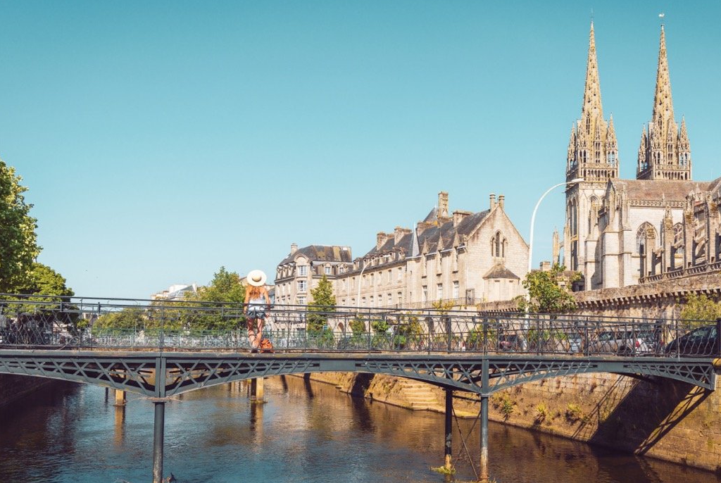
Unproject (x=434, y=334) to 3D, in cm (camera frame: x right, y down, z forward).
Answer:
(306, 384, 3009)

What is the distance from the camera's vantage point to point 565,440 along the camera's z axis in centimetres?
3714

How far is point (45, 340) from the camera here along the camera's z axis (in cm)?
2436

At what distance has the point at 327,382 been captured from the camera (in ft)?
226

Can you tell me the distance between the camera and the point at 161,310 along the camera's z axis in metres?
22.7

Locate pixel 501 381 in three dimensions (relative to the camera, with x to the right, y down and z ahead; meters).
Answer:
(8.31, 8.23, 42.91)

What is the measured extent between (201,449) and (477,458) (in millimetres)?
12766

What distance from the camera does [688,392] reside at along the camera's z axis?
102ft

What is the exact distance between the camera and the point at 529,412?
41770 mm

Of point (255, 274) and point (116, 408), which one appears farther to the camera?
point (116, 408)

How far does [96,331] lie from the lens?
25.3 m

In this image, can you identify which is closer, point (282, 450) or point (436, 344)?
point (436, 344)

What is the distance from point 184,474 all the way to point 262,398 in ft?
82.2

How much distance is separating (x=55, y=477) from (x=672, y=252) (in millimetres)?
59707

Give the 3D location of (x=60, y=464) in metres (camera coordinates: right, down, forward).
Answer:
(-12.32, 9.16, 30.70)

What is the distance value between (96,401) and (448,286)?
120 feet

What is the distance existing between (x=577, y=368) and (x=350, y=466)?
10.3m

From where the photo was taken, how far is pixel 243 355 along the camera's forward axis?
75.7ft

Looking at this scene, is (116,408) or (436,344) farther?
(116,408)

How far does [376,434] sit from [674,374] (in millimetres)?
16515

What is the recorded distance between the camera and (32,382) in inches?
2377

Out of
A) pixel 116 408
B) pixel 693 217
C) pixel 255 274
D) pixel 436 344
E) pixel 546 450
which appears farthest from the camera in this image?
pixel 693 217

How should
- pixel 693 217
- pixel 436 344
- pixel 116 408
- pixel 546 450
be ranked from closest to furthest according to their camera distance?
pixel 436 344, pixel 546 450, pixel 116 408, pixel 693 217
